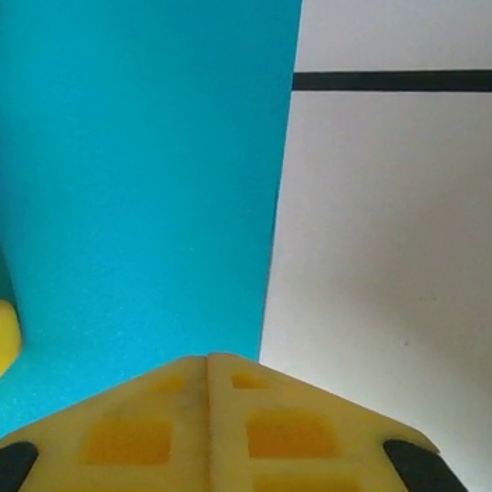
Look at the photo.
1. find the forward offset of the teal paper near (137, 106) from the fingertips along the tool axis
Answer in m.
For the fingertips to be even with the teal paper, the arm must advance 0.058 metres.
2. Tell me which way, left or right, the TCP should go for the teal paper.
In this image, the teal paper sits on the gripper's left.
